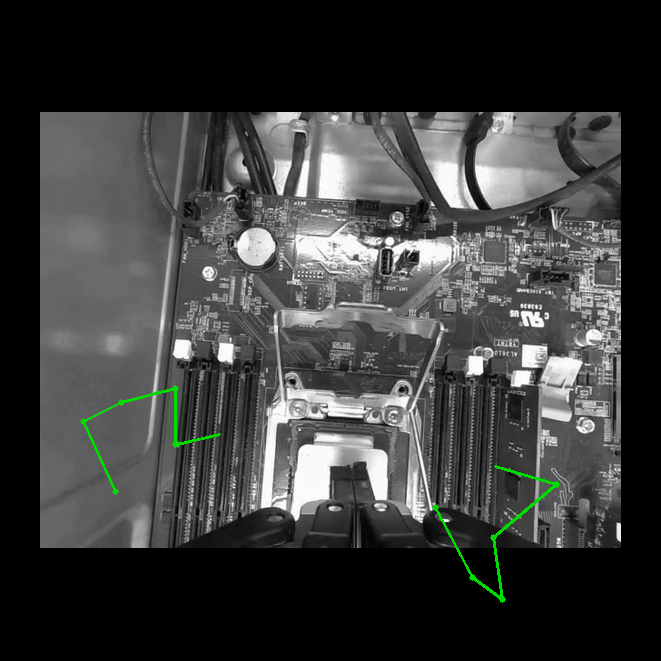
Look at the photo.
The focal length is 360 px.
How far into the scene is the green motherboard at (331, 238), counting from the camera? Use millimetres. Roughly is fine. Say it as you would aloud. one hundred eighty-six millimetres
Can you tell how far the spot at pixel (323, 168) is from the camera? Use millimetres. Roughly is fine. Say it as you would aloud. two hundred five millimetres
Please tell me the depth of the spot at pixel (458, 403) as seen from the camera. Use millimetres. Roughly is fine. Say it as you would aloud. one hundred seventy-six millimetres
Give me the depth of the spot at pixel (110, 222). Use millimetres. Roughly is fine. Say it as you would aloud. one hundred thirty-three millimetres
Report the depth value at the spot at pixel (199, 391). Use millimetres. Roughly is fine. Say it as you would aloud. one hundred seventy-eight millimetres
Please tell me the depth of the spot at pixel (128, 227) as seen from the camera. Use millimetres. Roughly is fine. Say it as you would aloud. one hundred forty-four millimetres
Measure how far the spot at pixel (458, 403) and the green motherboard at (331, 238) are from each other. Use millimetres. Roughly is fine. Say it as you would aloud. one hundred four millimetres
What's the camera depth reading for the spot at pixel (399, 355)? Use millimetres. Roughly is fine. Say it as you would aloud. one hundred eighty-two millimetres
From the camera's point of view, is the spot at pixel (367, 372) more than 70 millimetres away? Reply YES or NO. YES
